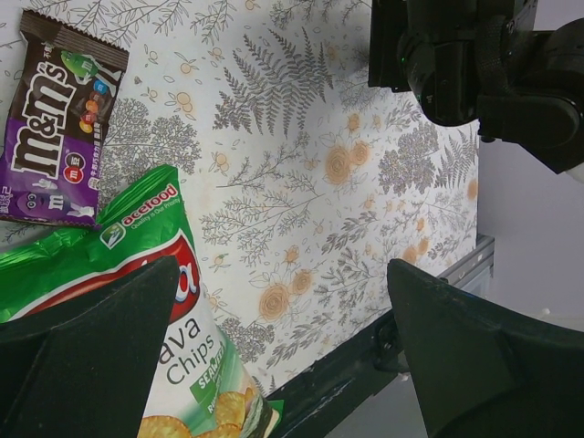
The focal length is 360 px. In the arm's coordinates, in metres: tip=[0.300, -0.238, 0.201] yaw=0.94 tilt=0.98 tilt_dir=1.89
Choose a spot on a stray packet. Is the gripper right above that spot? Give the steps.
Stray packet: pixel (61, 107)
Going straight down, the gripper lands at: (165, 230)
Error right in the image ≈ -0.048 m
Error up in the image ≈ 0.080 m
Image right, in the arm's axes = (cos(yaw), sin(yaw)) = (cos(0.94), sin(0.94)) = (0.590, 0.808)
Image up, in the arm's axes = (-sin(yaw), cos(yaw)) = (-0.808, 0.590)
Move = error right · image right + error up · image up = -0.048 · (0.590, 0.808) + 0.080 · (-0.808, 0.590) = (-0.093, 0.008) m
Goal = tip + move = (0.300, -0.238) + (-0.093, 0.008) = (0.207, -0.230) m
Length of the move = √((-0.093)² + 0.008²) = 0.093 m
Lined up (within 0.02 m)? 0.093 ≥ 0.02, so no
